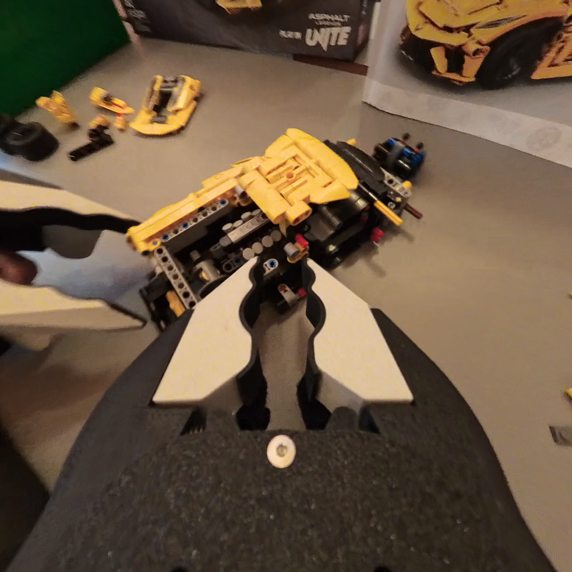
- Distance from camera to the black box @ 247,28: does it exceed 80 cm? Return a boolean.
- false
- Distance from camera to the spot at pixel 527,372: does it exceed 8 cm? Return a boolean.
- true
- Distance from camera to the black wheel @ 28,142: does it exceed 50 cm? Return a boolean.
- false
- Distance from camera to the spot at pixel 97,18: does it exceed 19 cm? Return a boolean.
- true
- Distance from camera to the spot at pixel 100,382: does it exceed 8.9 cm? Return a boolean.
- true
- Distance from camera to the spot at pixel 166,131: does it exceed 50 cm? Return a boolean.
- false
